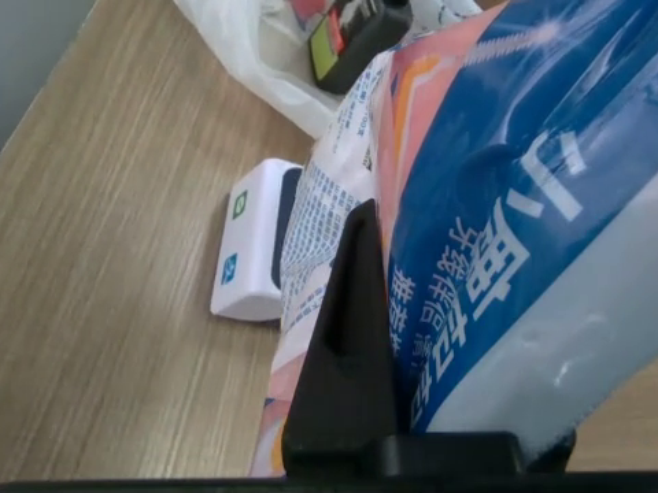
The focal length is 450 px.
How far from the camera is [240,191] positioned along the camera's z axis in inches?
11.85

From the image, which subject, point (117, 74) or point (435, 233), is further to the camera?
point (117, 74)

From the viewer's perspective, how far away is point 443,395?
68 mm

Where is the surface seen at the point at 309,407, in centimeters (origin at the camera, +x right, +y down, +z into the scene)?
(-0.3, 2.7, 7.5)

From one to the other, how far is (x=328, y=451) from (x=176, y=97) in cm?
30.7

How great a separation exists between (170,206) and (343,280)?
23.1 centimetres

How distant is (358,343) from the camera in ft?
0.26

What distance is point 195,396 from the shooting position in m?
0.26

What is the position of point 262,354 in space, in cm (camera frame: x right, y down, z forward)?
(-4.3, 7.0, 29.4)

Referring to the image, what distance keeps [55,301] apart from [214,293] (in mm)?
83

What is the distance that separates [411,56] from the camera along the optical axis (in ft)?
0.26

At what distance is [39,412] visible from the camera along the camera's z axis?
0.732ft

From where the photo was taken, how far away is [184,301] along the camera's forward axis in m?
0.28

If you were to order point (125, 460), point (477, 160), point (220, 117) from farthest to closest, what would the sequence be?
point (220, 117), point (125, 460), point (477, 160)

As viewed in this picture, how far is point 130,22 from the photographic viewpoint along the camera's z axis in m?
0.32

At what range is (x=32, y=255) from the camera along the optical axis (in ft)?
0.80

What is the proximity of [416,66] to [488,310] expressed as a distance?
4.4 cm

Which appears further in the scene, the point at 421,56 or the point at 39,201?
the point at 39,201

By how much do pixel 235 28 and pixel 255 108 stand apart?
0.07 m

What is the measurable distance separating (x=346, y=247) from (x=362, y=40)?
0.32m

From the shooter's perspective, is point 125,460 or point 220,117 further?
point 220,117

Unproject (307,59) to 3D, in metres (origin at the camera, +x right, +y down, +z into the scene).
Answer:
(-0.019, -0.174, 0.416)

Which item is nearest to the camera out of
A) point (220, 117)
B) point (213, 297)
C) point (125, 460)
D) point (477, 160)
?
point (477, 160)
